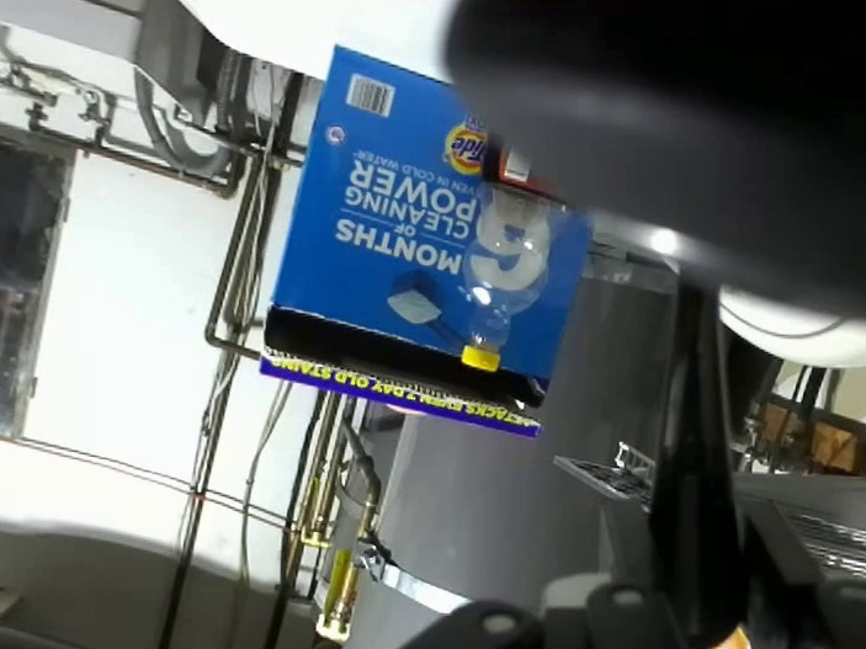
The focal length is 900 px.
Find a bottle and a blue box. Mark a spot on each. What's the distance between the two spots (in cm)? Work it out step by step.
Bottle: at (519, 219), depth: about 91.2 cm
Blue box: at (431, 262), depth: about 90.3 cm
Difference in the image plane: about 9.8 cm
Depth difference = 91.2 - 90.3 = 0.9 cm
Straight-line distance = sqrt(difference in the image plane^2 + depth difference^2) = sqrt(9.8^2 + 0.9^2) = 9.8 cm
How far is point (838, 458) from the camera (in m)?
1.168
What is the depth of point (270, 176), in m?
2.338
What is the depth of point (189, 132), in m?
2.295
